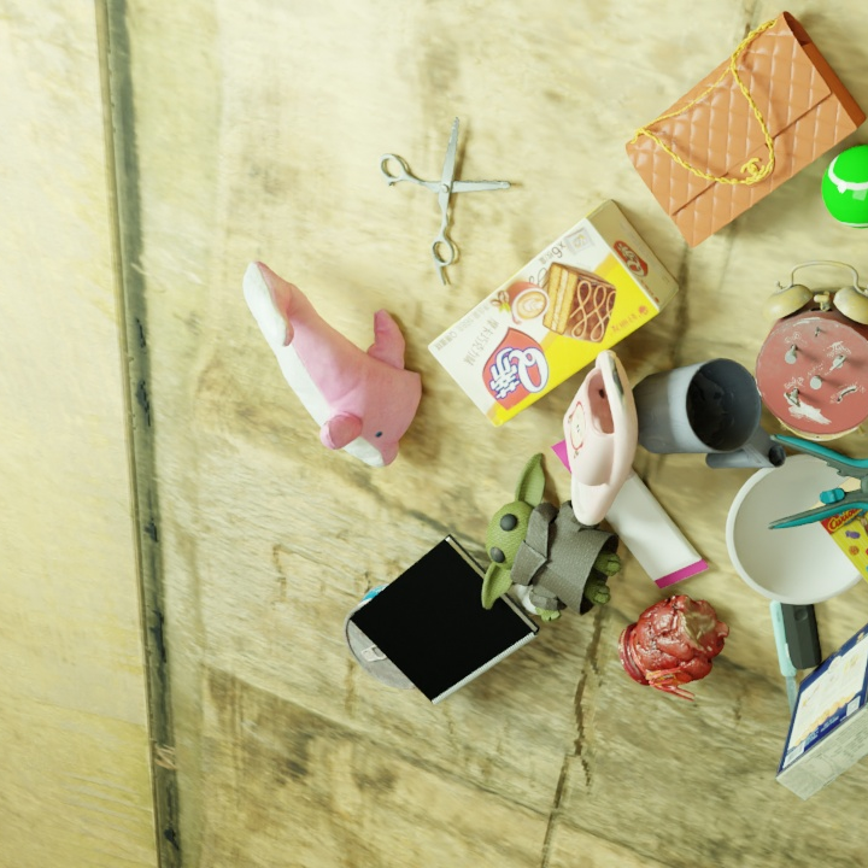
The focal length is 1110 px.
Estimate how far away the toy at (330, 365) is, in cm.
113.8
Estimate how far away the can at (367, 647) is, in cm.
136.0
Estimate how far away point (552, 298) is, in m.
1.02
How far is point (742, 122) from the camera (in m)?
0.88
